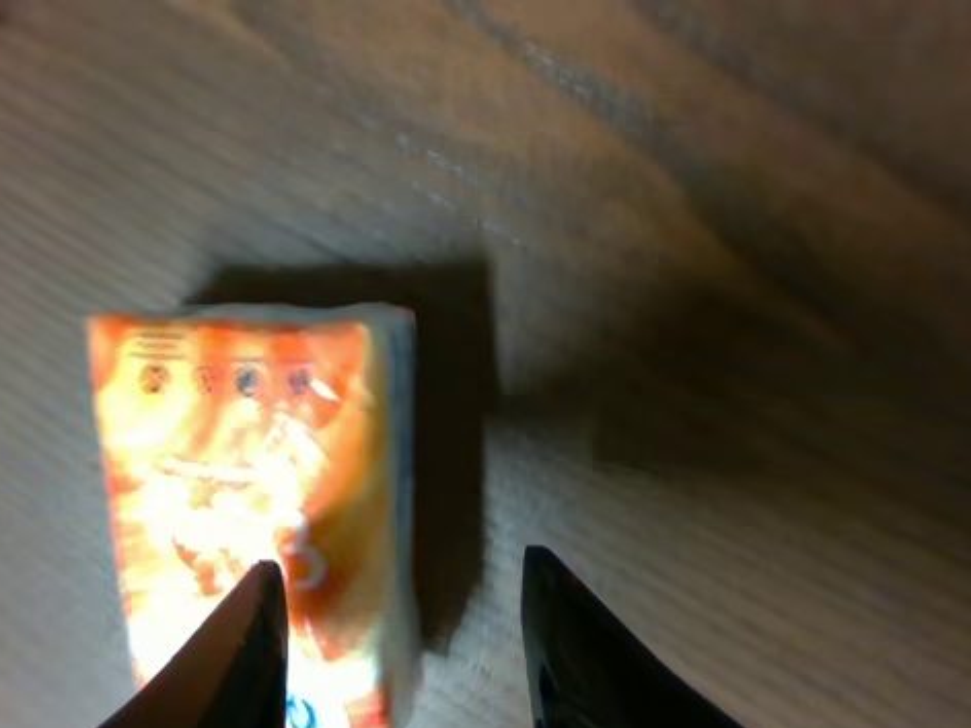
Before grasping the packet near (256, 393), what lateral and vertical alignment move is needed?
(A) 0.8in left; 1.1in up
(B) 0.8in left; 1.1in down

(A)

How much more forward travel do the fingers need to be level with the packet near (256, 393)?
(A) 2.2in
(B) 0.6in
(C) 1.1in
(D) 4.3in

(B)

